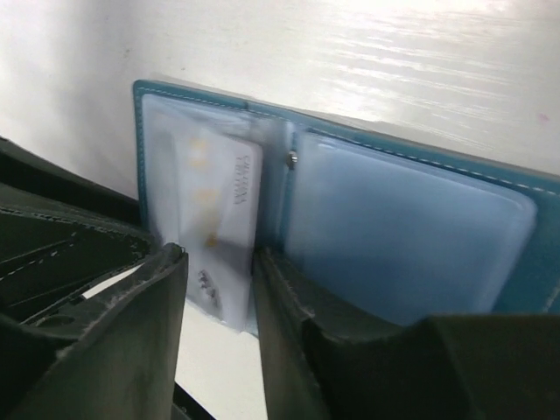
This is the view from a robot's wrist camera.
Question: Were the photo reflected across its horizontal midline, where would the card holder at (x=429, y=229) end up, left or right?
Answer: right

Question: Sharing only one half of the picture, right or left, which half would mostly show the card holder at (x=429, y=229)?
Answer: right

